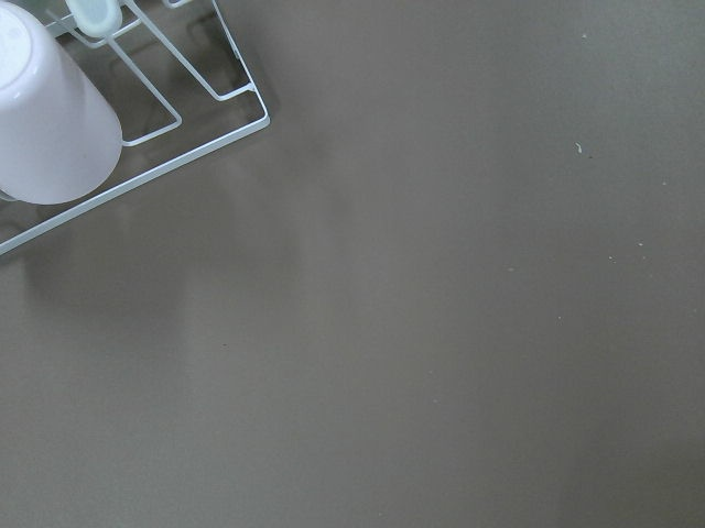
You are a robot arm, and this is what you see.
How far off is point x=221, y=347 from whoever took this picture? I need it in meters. 0.366 m.
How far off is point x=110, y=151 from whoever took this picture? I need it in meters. 0.287 m.
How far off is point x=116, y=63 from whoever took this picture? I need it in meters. 0.375 m.
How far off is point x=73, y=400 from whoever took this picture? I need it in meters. 0.361 m.
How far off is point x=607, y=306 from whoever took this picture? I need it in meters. 0.375 m.
